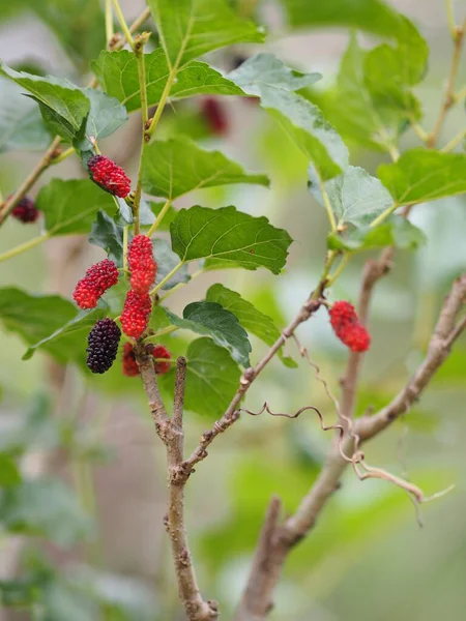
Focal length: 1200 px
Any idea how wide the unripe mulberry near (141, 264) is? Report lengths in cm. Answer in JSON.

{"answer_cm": 1.2}

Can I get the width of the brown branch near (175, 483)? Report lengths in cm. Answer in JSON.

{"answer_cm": 0.7}

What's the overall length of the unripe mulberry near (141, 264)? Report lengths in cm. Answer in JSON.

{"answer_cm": 2.3}

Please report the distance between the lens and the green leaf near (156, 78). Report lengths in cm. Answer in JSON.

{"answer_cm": 52.0}

